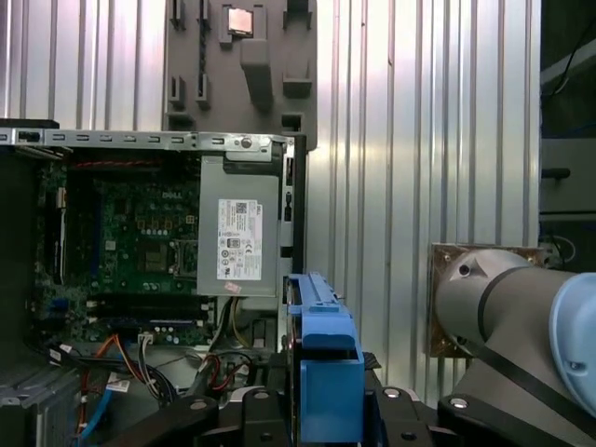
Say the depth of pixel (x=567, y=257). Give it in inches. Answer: roughly 52.7 inches
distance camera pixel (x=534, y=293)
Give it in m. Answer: roughly 0.356 meters
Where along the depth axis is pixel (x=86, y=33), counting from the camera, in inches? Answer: roughly 20.4 inches
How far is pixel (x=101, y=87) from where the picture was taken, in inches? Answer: roughly 20.4 inches
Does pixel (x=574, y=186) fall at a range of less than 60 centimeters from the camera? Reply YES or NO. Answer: NO
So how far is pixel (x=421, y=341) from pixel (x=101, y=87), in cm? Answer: roughly 57.8 centimeters
